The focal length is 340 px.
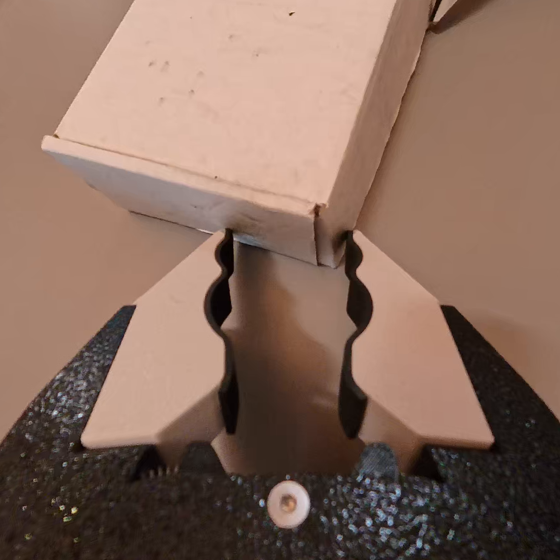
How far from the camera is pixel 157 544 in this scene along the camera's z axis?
0.157 ft

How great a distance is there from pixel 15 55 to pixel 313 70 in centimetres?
21.6

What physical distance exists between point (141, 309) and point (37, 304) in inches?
4.35

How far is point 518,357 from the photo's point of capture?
0.136 meters

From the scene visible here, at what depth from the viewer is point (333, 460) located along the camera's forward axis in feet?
0.443

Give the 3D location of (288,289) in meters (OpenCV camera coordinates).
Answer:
(0.004, 0.004, 0.156)

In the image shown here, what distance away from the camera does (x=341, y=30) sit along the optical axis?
0.403 feet

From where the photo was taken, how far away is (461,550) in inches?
1.81

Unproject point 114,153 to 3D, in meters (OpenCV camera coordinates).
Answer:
(-0.058, -0.045, 0.121)

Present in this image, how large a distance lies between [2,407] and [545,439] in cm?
19.8

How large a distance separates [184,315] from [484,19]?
225 mm

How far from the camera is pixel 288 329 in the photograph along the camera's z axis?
15.1 centimetres

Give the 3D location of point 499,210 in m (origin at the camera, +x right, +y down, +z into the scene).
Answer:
(0.101, -0.032, 0.152)

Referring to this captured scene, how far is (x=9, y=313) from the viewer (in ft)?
0.559

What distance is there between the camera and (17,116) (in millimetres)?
204

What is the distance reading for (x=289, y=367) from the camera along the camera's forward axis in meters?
0.147

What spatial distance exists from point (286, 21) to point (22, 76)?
184 millimetres
